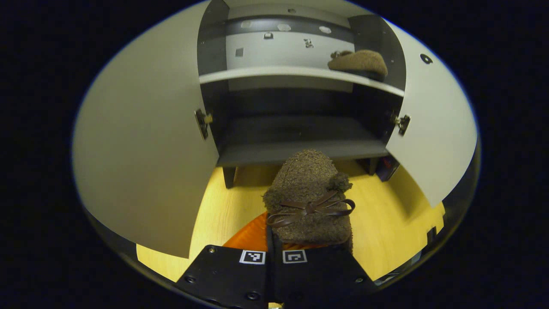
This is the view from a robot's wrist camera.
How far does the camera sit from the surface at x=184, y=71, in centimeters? 12.3 centimeters.
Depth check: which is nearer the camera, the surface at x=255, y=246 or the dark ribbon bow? The surface at x=255, y=246.
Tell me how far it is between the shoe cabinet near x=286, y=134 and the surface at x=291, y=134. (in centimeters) 1.1 centimeters.
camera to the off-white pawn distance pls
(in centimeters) I can't answer that: there isn't an off-white pawn in the photo.
